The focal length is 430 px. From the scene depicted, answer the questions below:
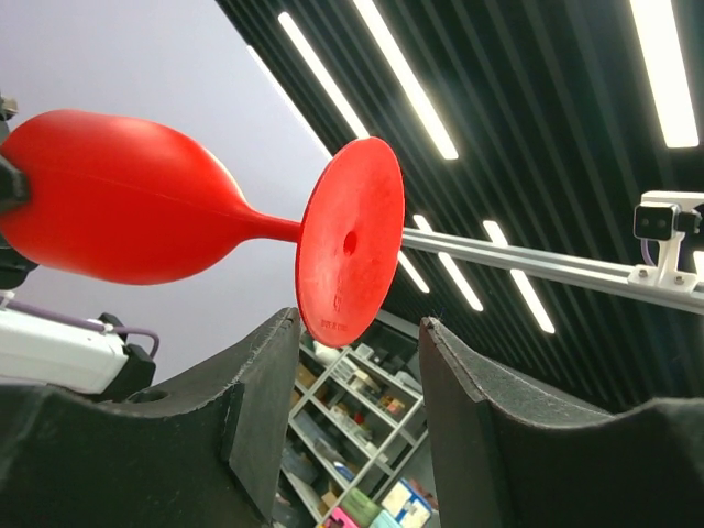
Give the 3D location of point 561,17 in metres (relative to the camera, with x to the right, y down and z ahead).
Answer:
(0.758, -0.937, 1.585)

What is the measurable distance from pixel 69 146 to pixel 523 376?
4712 mm

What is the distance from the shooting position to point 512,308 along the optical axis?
11.914 feet

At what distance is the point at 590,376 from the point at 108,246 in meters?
4.08

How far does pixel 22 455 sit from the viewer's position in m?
0.03

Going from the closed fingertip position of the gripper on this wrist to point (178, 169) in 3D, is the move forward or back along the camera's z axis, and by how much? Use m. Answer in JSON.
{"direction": "forward", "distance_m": 0.024}

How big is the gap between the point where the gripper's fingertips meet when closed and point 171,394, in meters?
0.08

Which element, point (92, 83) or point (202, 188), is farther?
point (92, 83)

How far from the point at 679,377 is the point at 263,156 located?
10.392ft

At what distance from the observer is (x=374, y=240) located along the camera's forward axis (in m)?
0.16

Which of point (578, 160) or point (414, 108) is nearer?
point (578, 160)

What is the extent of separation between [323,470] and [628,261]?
11.779ft

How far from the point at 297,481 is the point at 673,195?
181.80 inches

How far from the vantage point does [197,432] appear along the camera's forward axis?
0.06 m

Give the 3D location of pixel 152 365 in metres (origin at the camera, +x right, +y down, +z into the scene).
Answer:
(-0.211, 0.100, 0.436)

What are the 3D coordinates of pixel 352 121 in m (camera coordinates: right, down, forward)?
(-0.043, -1.020, 2.990)

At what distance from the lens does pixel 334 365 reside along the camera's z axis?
5.33 m

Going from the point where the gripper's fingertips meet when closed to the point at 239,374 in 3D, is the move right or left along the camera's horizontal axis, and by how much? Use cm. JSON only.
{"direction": "left", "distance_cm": 2.4}

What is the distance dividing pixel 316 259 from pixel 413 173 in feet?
9.95

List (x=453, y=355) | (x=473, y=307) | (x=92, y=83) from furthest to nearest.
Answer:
(x=473, y=307) → (x=92, y=83) → (x=453, y=355)

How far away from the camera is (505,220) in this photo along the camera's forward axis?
273.5cm

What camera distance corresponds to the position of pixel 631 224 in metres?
2.08

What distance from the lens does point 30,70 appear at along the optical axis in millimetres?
639

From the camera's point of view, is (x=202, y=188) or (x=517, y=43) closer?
(x=202, y=188)

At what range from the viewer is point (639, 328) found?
2.71 meters

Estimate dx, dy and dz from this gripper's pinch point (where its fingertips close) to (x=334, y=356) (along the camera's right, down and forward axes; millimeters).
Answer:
(-300, 1108, 5302)

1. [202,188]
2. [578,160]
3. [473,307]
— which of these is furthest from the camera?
[473,307]
